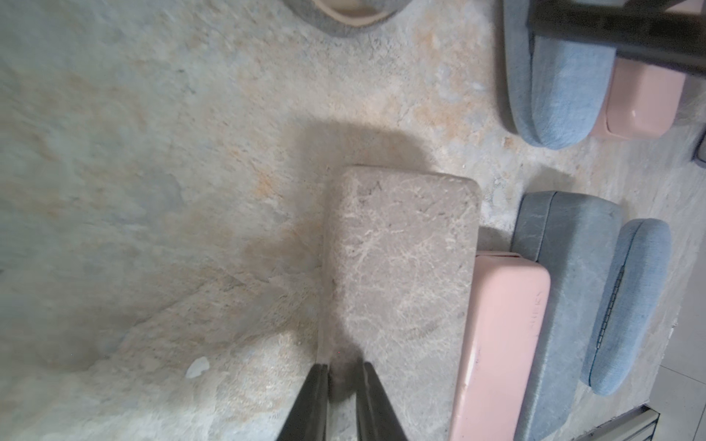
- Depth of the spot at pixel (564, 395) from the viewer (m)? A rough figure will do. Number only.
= 0.17
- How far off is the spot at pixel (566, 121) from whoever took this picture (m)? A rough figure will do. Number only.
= 0.13
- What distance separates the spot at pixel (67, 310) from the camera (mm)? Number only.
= 77
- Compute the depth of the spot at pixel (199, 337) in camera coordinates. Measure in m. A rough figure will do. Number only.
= 0.09
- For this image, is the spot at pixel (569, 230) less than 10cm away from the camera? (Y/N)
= N
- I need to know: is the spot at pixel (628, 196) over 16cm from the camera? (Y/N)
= Y
